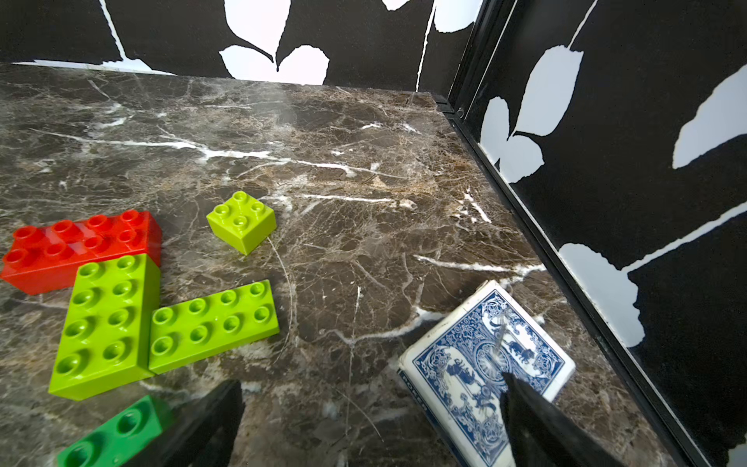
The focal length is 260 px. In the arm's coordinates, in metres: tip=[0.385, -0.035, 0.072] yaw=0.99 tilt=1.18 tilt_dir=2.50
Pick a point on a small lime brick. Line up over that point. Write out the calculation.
Small lime brick: at (242, 221)
Spot straight below the gripper: (355, 420)
Gap right in the image ≈ -0.087 m
Gap up in the image ≈ 0.105 m
Image right, in the arm's axes = (cos(yaw), sin(yaw)) = (cos(0.99), sin(0.99)) = (0.549, 0.836)
Image up, in the arm's axes = (-sin(yaw), cos(yaw)) = (-0.836, 0.549)
Move = gap right × image right + gap up × image up = -0.087 × (0.549, 0.836) + 0.105 × (-0.836, 0.549) = (-0.136, -0.015) m
Goal = tip + move = (0.385, -0.035) + (-0.136, -0.015) = (0.249, -0.050) m
Distance to move = √((-0.136)² + (-0.015)²) = 0.137 m
Lined up before moving (within 0.02 m)? 0.137 ≥ 0.02, so no
